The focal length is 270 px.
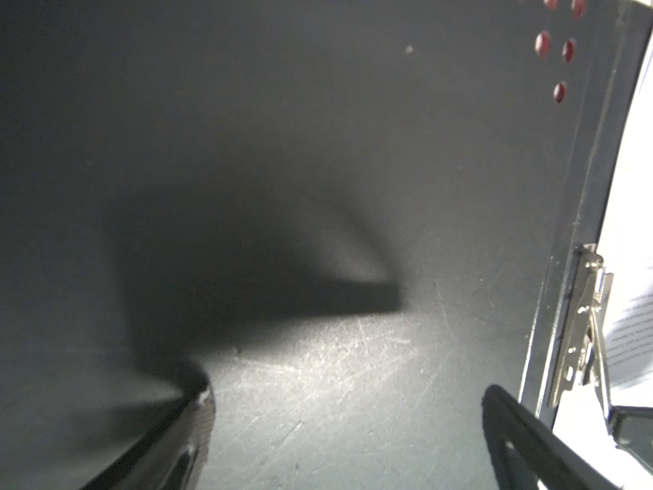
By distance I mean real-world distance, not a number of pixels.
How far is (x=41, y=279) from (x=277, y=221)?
0.186 ft

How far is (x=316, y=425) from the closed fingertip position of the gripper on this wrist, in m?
0.02

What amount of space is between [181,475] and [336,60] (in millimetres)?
119

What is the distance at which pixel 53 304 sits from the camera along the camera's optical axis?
2.88 inches

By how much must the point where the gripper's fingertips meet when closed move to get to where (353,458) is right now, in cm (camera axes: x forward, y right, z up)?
(1.9, 0.5, -3.2)

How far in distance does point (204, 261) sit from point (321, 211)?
0.117 ft

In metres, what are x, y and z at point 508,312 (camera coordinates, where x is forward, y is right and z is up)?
(0.119, 0.083, -0.029)

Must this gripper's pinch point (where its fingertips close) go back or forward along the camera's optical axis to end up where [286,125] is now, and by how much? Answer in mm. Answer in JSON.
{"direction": "back", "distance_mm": 17}

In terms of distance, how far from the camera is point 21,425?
78 millimetres

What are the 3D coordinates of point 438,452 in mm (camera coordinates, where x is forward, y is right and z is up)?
(128, 54, -93)

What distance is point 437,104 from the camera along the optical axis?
0.289ft

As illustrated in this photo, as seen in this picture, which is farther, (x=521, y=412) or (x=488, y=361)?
(x=488, y=361)

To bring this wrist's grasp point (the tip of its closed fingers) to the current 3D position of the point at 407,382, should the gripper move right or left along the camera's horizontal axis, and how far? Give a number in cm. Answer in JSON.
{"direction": "right", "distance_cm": 2.8}

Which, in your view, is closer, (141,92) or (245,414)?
(141,92)

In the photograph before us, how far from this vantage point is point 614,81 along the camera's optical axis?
0.11 metres

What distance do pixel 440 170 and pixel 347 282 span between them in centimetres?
4.9

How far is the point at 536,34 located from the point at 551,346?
0.13 metres

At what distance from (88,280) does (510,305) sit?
0.495ft

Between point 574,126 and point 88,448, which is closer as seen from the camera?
point 88,448

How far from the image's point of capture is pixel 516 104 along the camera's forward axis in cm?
9.7

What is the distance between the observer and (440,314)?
0.11 m

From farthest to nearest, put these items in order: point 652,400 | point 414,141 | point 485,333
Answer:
1. point 652,400
2. point 485,333
3. point 414,141

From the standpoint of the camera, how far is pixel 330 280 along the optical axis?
9.1 centimetres

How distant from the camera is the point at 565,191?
0.11 m

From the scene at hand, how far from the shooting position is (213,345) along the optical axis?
86 mm

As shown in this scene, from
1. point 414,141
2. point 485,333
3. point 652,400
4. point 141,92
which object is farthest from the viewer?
point 652,400

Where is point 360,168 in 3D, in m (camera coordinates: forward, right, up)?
(0.085, 0.011, 0.022)
